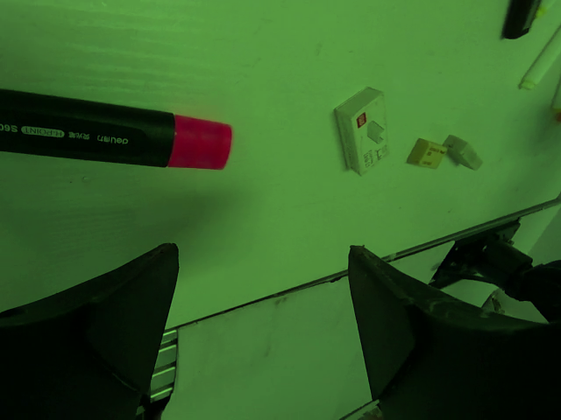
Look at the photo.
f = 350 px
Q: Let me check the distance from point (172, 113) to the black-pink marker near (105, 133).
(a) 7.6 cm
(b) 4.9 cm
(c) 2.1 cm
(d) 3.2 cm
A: d
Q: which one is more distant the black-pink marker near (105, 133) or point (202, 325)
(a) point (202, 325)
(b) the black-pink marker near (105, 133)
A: a
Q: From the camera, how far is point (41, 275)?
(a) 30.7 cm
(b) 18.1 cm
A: b
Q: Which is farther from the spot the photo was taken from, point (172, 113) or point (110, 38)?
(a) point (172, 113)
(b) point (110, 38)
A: a
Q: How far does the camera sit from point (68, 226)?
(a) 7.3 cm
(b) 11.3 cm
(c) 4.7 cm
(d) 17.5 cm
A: d
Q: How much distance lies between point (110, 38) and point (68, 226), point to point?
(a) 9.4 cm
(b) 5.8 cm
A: a
